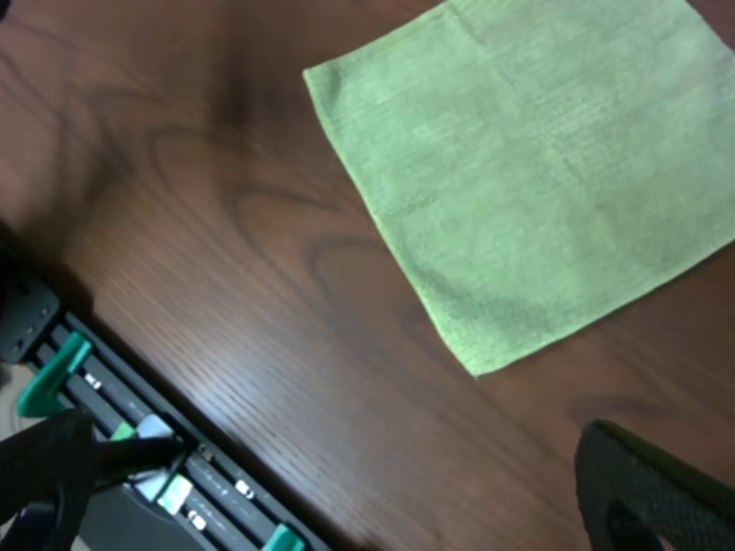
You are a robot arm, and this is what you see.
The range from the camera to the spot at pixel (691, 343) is 35.2 cm.
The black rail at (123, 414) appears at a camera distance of 38.6 cm.
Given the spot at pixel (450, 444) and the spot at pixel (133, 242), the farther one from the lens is the spot at pixel (133, 242).
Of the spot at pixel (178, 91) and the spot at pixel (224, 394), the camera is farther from the spot at pixel (178, 91).
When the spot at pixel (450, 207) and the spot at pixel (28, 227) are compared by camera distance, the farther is the spot at pixel (28, 227).
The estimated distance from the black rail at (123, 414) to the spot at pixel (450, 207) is 31.1 cm.
